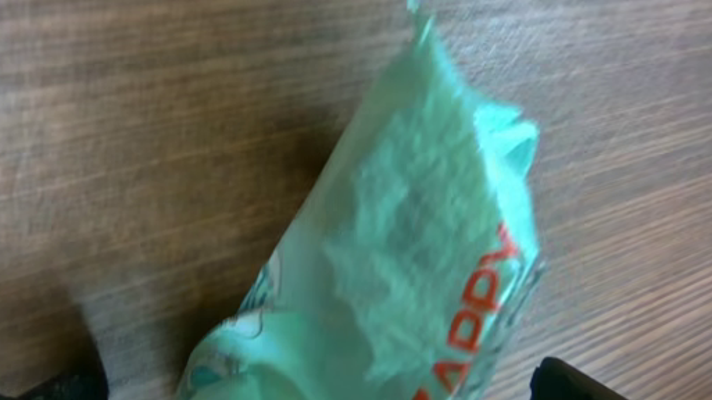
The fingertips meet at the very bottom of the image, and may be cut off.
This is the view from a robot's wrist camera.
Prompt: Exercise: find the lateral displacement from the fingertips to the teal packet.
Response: 0.004 meters right

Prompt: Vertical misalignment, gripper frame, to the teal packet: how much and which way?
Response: 0.013 meters up

